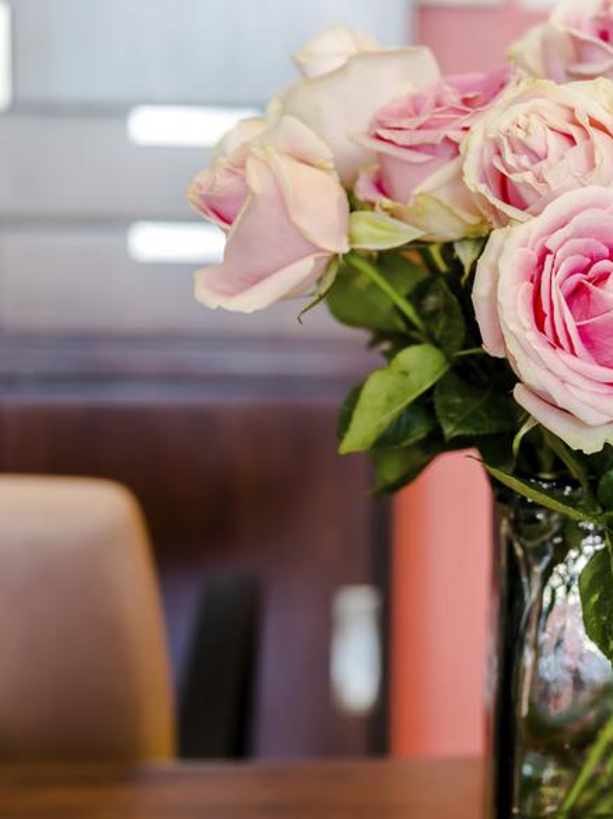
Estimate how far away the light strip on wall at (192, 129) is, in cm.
240.8
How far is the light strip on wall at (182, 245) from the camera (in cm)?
242.6
